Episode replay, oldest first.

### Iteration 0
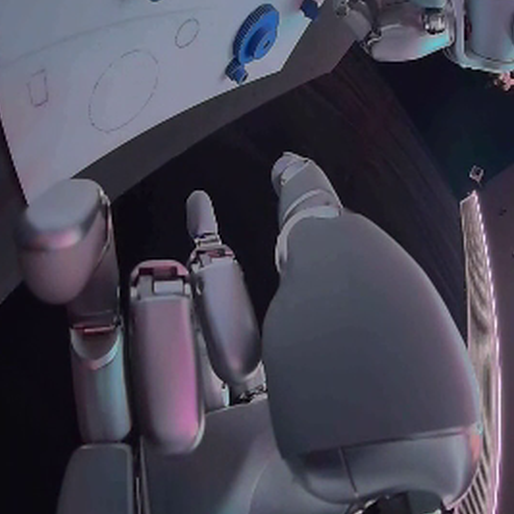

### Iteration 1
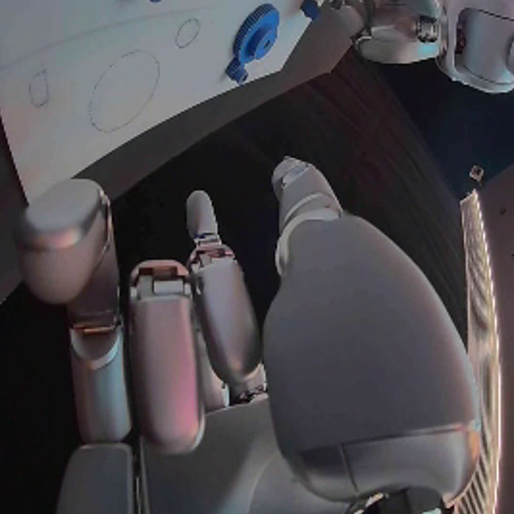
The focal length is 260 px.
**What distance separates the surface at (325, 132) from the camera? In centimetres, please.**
136.3 cm

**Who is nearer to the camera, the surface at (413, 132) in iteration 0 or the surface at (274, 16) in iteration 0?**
the surface at (274, 16) in iteration 0

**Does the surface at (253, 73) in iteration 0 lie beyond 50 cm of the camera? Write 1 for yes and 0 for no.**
0

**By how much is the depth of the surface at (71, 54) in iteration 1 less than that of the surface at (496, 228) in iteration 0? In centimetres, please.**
162.5 cm

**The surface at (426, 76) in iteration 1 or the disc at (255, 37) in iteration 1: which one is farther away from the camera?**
the surface at (426, 76) in iteration 1

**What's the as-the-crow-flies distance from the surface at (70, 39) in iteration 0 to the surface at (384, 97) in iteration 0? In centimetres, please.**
228.3 cm

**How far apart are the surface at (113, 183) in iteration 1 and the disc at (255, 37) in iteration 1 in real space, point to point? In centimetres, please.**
19.7 cm

